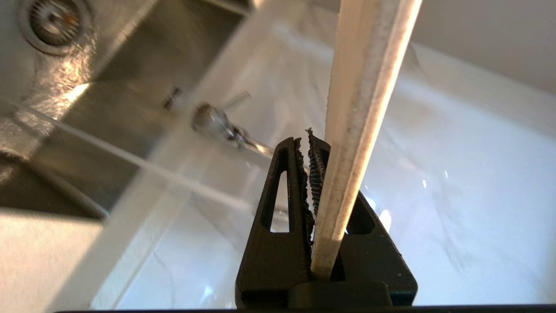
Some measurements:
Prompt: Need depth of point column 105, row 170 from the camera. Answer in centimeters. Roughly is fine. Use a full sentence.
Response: Point column 105, row 170 appears at a camera distance of 51 centimeters.

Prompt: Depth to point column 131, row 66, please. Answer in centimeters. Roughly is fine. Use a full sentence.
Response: Point column 131, row 66 is at a depth of 58 centimeters.

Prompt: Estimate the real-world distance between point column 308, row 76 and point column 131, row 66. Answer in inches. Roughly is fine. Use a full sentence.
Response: The Euclidean distance from point column 308, row 76 to point column 131, row 66 measures 17 inches.

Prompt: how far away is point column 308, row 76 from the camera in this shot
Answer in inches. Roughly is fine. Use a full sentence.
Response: The depth of point column 308, row 76 is 30 inches.

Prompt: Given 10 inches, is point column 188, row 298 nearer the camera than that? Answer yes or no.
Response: no

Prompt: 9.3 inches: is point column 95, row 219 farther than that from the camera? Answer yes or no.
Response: yes

